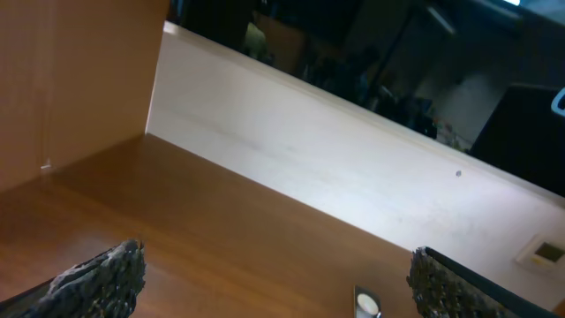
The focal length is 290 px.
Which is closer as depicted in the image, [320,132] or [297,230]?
[297,230]

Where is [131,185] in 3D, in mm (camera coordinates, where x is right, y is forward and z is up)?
(-401, 751, -67)

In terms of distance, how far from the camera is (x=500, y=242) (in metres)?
0.986

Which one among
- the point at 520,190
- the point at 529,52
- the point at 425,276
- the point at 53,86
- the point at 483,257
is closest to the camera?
the point at 425,276

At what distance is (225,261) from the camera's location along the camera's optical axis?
2.132ft

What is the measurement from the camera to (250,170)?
1029 mm

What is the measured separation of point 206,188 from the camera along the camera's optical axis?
2.864ft

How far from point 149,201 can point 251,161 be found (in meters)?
0.384

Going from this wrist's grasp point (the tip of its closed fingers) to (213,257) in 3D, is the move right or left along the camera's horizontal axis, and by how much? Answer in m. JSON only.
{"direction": "left", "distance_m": 0.158}

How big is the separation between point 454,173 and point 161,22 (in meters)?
1.045

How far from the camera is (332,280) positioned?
0.739m

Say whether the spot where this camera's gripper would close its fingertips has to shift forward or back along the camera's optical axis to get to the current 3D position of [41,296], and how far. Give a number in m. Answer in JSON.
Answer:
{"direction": "back", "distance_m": 0.035}

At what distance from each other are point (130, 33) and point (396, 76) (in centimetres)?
77.9

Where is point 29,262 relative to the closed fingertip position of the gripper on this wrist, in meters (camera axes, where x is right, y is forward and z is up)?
(-0.425, 0.382, -0.139)

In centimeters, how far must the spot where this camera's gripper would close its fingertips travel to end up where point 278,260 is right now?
66.7

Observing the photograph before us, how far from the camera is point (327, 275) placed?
29.45 inches

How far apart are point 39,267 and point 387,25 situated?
3.282 ft

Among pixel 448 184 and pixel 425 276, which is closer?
pixel 425 276

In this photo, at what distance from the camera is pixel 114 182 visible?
73.1 cm

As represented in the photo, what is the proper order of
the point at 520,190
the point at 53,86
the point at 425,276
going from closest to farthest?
1. the point at 425,276
2. the point at 53,86
3. the point at 520,190

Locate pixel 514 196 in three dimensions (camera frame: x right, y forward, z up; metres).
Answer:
(0.758, 0.930, -0.121)

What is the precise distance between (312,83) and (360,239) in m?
0.547

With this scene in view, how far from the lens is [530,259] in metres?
0.982

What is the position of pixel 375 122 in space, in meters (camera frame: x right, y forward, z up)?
(0.295, 0.913, 0.119)

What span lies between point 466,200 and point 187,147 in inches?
38.58

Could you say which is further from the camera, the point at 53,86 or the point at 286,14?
the point at 286,14

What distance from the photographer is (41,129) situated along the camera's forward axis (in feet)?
1.987
